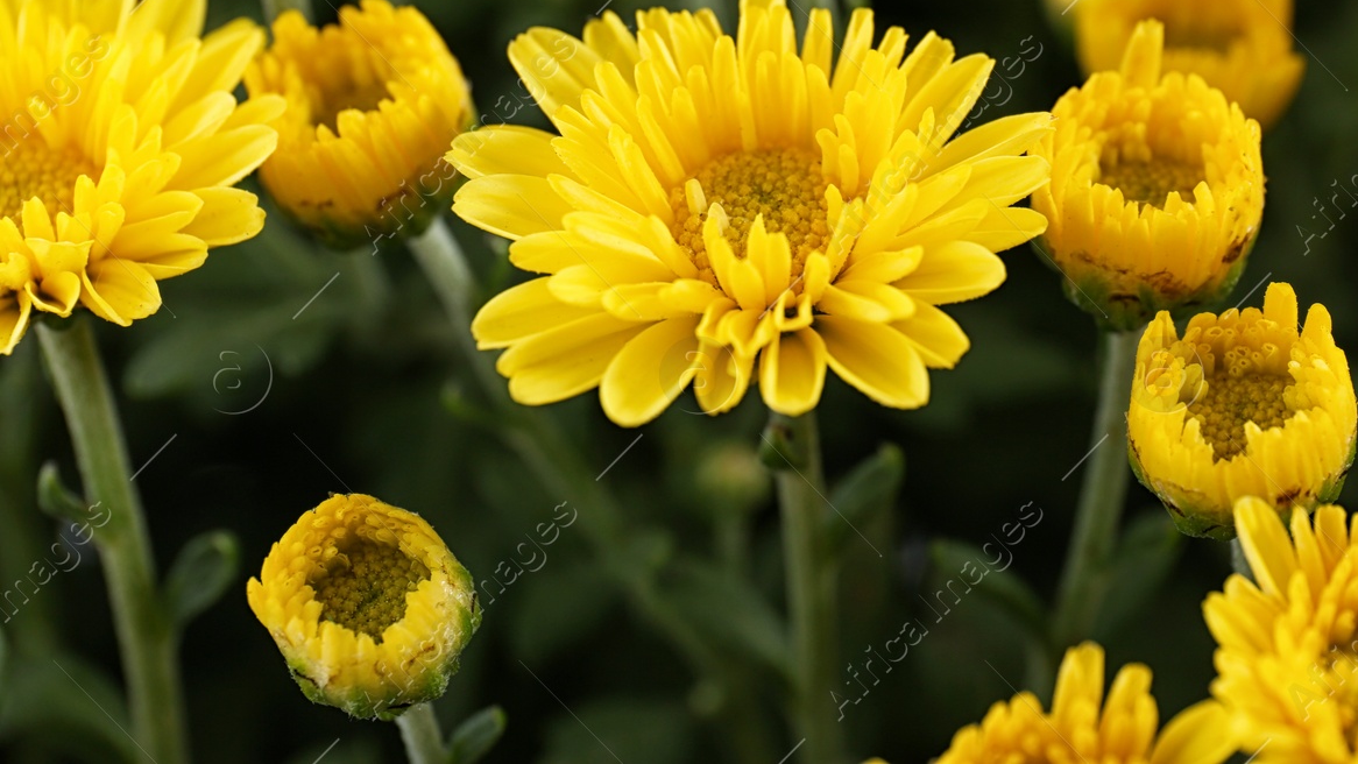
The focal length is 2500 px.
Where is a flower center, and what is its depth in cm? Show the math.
Location: (755, 198)
Edges: (676, 230), (826, 192)
Size in pixels = sqrt((826 - 676)**2 + (230 - 192)**2) = 155 px
Physical size ~ 1.3 cm
Distance = focal length * physical size / size in pixels = 2500 * 1.3 / 155 = 21.0 cm
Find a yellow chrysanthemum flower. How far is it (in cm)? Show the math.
Location: (745, 210)
Edges: (461, 214), (1042, 176)
Size in pixels = sqrt((1042 - 461)**2 + (214 - 176)**2) = 582 px
Physical size ~ 4.7 cm
Distance = focal length * physical size / size in pixels = 2500 * 4.7 / 582 = 20.2 cm
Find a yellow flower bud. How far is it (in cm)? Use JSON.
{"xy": [362, 121], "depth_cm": 21.8}
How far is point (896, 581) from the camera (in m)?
0.274
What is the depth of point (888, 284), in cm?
20.0
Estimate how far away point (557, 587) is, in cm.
27.4
